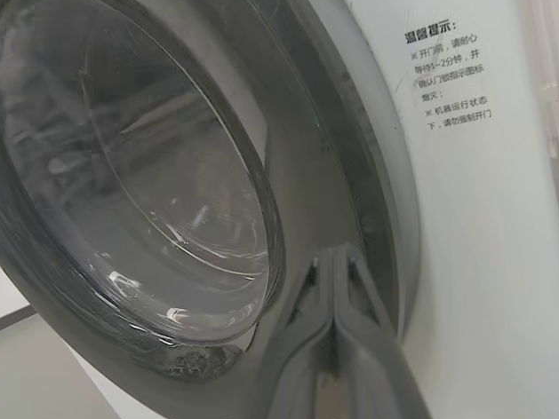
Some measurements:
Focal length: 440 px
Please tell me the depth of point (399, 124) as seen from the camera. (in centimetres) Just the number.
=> 19.5
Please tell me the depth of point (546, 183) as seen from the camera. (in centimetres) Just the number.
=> 17.2
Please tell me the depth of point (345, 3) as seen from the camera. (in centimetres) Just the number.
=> 17.8
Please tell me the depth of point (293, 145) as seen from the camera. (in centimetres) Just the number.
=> 18.0
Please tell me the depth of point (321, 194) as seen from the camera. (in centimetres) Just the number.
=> 18.5
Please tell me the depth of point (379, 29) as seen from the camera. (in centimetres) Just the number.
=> 17.6
